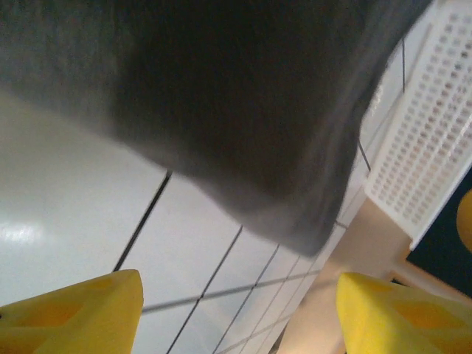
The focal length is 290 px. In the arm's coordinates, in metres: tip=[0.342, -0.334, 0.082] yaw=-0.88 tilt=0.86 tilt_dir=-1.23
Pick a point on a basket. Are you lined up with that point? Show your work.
Basket: at (435, 133)
Where the gripper would land if lowered straight down: (125, 188)
Offset right in the image ~ 0.347 m
Offset up in the image ~ -0.103 m, ignoring height (the point only appears above the landing spot because of the viewpoint)
Image right, in the arm's axes = (cos(yaw), sin(yaw)) = (cos(-0.88), sin(-0.88)) = (0.637, -0.771)
Image up, in the arm's axes = (-sin(yaw), cos(yaw)) = (0.771, 0.637)
Move = offset right * image right + offset up * image up = 0.347 * (0.637, -0.771) + (-0.103) * (0.771, 0.637) = (0.142, -0.333) m
Goal = tip + move = (0.342, -0.334) + (0.142, -0.333) = (0.484, -0.667) m
Length of the move = sqrt(0.142**2 + (-0.333)**2) = 0.362 m
Lined up (within 0.02 m)? 0.362 >= 0.02, so no
